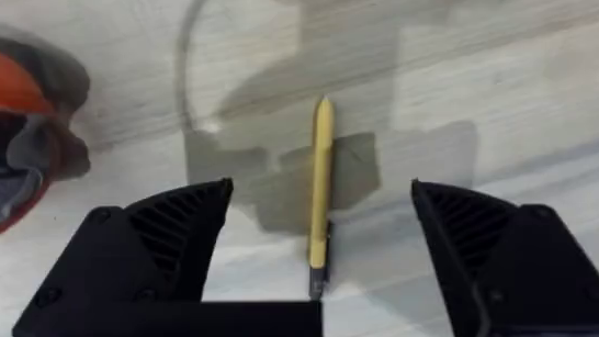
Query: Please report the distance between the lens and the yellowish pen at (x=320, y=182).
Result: Looks like 0.255 m.
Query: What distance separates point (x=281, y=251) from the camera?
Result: Maybe 0.280 m.
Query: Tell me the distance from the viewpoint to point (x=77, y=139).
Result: Maybe 0.249 m.
